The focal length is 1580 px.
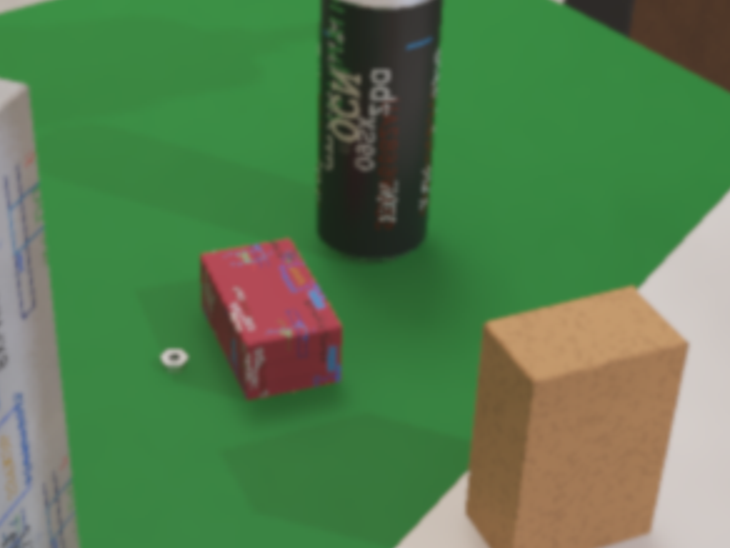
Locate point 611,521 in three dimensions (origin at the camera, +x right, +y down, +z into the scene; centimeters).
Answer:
(9.1, 9.1, 58.0)

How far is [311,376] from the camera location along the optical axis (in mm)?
657

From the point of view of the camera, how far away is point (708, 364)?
2.242ft

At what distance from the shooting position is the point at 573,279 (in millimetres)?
734

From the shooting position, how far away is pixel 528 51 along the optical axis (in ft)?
3.030

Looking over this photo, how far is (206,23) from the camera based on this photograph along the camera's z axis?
0.942 m

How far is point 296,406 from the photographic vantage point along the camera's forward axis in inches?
25.62

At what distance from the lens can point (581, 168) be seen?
816 mm

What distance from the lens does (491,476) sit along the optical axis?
569 mm

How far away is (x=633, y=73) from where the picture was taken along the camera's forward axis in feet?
2.966

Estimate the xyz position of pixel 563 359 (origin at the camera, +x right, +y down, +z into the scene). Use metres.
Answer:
(0.067, 0.029, 0.532)

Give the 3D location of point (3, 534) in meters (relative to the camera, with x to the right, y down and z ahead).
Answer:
(-0.103, 0.074, 0.441)

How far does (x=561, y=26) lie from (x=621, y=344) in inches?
17.56
